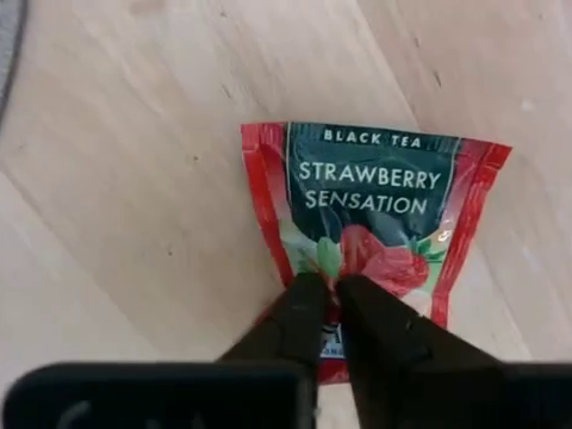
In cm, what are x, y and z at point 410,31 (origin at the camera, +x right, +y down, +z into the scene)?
(3.1, -4.6, 9.6)

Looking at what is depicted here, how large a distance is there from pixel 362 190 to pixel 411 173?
1.3 cm

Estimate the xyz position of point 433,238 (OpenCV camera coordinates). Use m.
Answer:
(0.039, 0.006, 0.101)

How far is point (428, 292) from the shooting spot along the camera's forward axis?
0.342ft

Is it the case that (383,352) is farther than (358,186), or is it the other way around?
(358,186)

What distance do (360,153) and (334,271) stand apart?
3.1 centimetres

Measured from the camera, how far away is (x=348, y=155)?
9.8 centimetres

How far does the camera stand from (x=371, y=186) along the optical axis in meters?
0.098

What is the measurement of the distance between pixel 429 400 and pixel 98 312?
98 millimetres

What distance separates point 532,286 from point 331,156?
0.247ft

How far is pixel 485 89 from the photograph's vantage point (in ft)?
0.328

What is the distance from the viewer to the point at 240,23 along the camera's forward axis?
0.095 metres

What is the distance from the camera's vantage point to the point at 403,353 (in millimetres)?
62

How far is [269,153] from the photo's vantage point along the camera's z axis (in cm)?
9.9

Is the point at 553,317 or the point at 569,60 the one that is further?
the point at 553,317

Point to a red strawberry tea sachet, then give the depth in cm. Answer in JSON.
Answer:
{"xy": [377, 227], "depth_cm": 10.0}

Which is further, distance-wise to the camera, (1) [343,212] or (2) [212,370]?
(1) [343,212]

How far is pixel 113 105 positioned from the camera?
9.9cm
